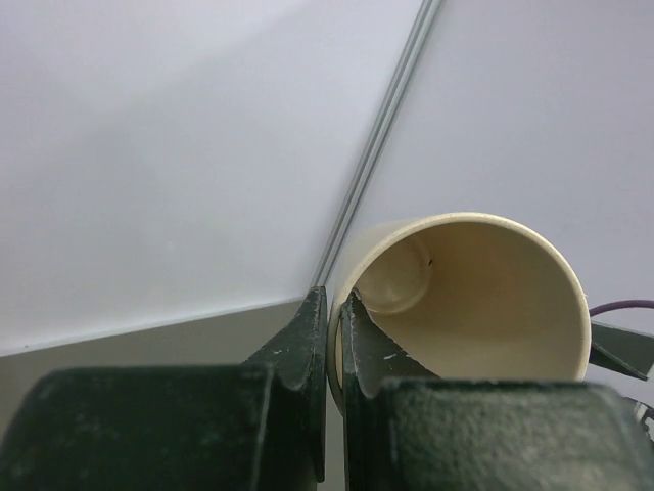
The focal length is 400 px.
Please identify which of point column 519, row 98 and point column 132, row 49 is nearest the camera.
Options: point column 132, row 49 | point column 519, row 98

point column 132, row 49

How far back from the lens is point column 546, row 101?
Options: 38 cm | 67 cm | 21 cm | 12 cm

67 cm

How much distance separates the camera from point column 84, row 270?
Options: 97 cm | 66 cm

66 cm

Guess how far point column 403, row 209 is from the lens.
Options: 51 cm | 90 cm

90 cm

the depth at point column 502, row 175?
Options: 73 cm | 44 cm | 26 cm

73 cm

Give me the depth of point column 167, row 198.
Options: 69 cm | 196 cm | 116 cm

69 cm

